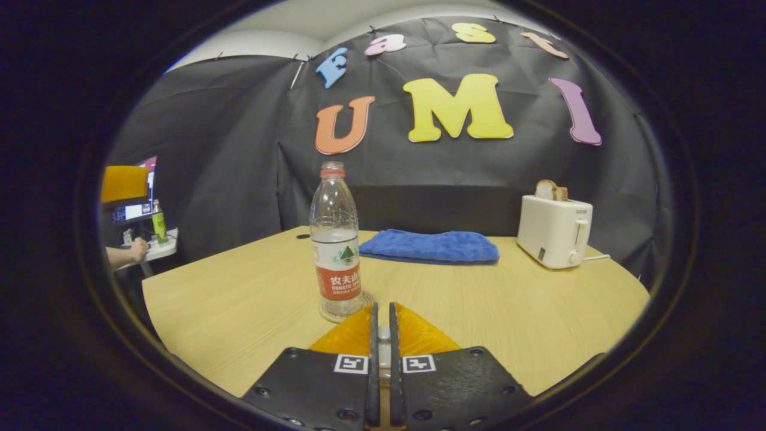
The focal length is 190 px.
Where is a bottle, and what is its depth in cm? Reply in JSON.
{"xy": [333, 223], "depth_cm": 22.2}
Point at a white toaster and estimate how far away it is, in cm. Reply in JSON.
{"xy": [543, 231], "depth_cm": 32.8}
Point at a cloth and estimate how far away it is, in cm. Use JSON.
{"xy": [450, 247], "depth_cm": 46.3}
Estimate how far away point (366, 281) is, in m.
0.360
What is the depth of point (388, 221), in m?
0.699
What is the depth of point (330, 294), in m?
0.233
